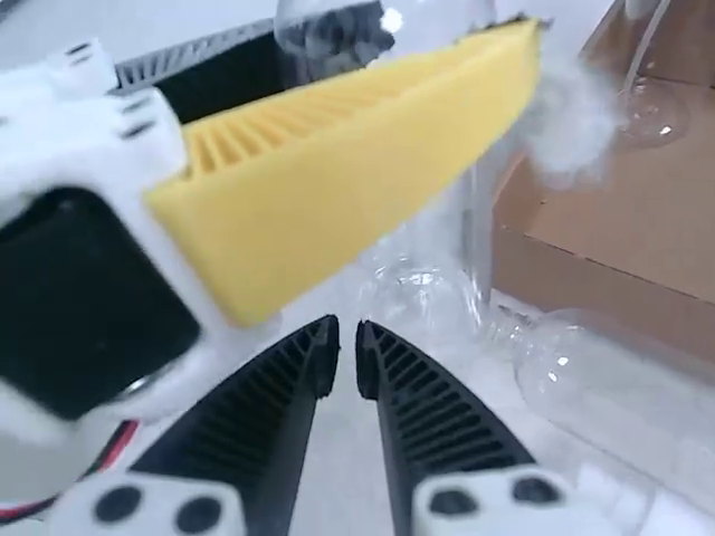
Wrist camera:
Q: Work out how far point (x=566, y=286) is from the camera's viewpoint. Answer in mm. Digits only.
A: 204
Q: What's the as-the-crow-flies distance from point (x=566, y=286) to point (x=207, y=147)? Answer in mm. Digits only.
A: 171
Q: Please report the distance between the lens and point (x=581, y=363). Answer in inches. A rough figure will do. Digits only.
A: 8
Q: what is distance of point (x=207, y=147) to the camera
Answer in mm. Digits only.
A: 69
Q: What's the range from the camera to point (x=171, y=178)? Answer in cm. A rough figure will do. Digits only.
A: 6
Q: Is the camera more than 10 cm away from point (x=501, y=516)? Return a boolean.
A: false
